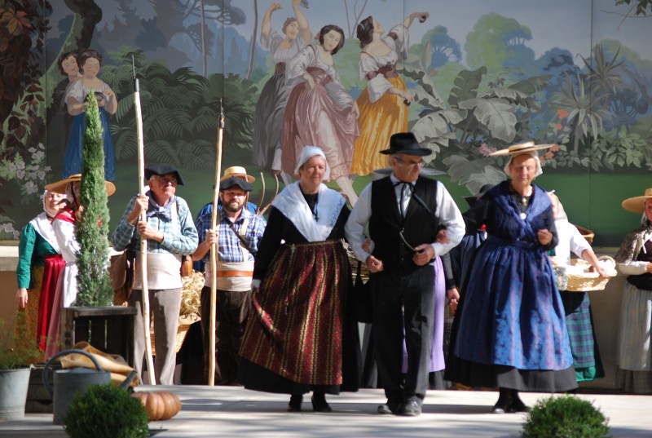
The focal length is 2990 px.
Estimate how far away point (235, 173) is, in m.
22.34
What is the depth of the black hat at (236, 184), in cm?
2090.0
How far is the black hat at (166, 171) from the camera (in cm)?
2050.0
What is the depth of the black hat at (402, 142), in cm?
1860.0
